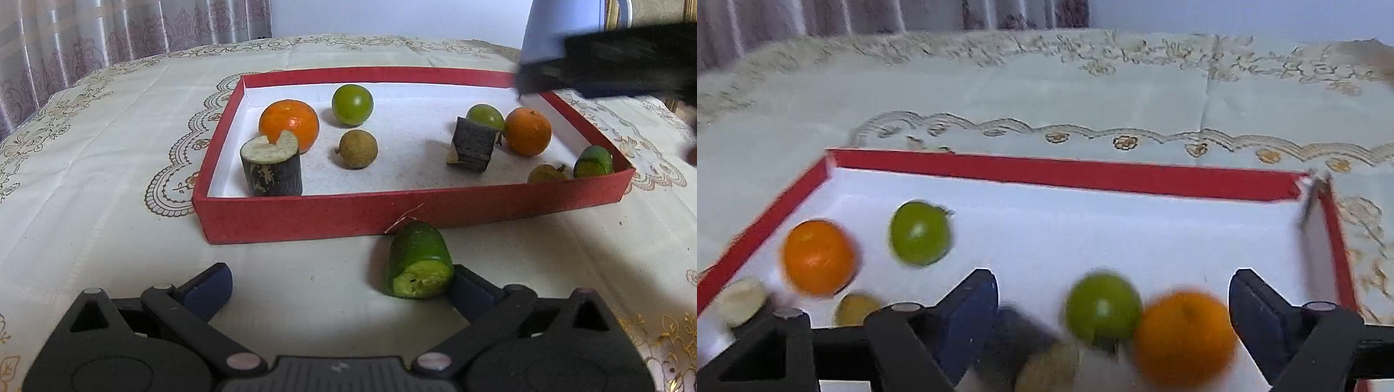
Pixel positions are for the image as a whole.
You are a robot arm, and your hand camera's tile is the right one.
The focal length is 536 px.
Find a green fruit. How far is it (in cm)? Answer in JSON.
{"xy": [1103, 309], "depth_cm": 21.6}
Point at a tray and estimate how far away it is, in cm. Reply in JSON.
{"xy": [1063, 173], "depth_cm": 30.1}
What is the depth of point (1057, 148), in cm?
37.9
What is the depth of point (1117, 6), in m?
1.263
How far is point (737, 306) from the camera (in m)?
0.197
